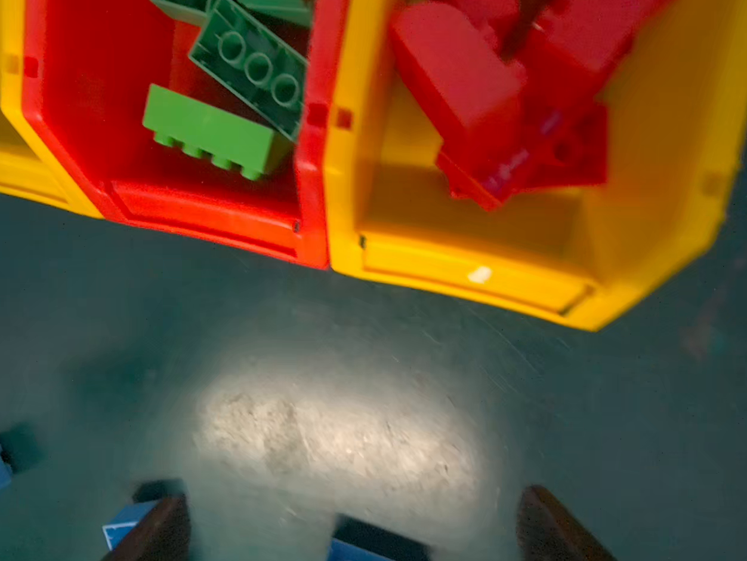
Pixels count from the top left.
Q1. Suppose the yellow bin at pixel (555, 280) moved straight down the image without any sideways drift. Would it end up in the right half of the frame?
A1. yes

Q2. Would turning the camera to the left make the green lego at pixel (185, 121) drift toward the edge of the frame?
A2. no

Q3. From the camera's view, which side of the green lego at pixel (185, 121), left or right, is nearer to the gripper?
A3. right

